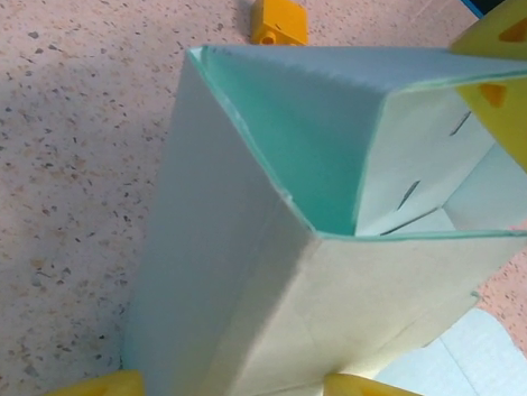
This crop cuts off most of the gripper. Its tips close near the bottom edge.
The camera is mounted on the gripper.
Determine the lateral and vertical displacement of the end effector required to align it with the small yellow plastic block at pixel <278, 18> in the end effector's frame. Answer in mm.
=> 25 mm to the right, 70 mm up
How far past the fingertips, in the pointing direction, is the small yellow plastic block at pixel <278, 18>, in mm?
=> 219 mm
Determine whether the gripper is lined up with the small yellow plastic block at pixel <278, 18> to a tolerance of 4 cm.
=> no
